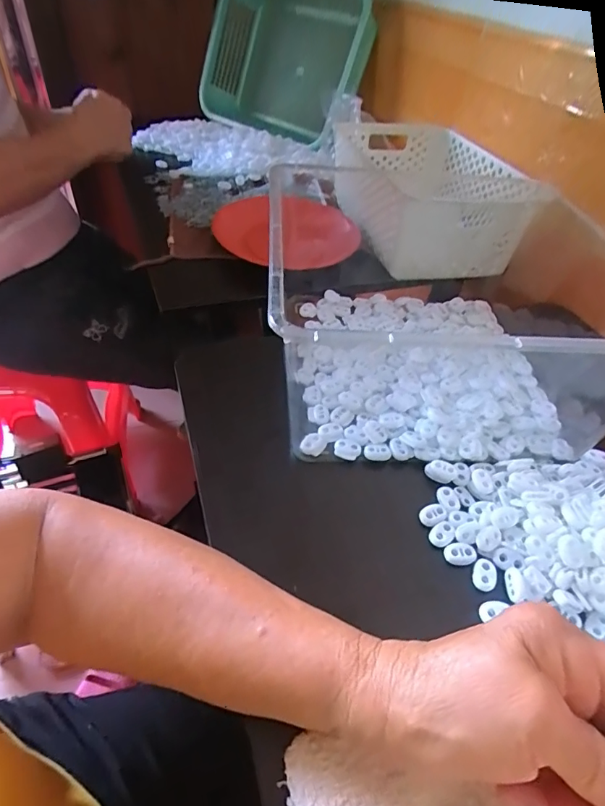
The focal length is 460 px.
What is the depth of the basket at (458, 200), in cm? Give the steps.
Edges: (338, 195), (556, 196)
Actual span ≈ 31.5 cm
Span in pixels = sqrt((556 - 338)^2 + (196 - 195)^2) = 218 px
Distance from the camera = focal length * actual span / span in pixels = 460 * 31.5 / 218 = 66.5 cm
